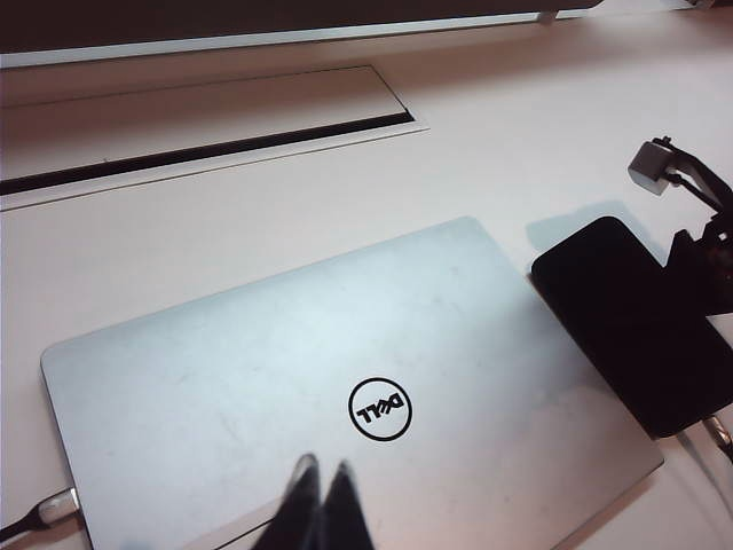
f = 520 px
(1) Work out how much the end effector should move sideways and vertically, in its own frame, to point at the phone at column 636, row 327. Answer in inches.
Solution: 8 in right; 5 in down
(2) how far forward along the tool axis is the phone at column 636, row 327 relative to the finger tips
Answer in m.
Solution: 0.26 m
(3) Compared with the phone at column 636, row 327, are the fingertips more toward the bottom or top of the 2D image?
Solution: bottom
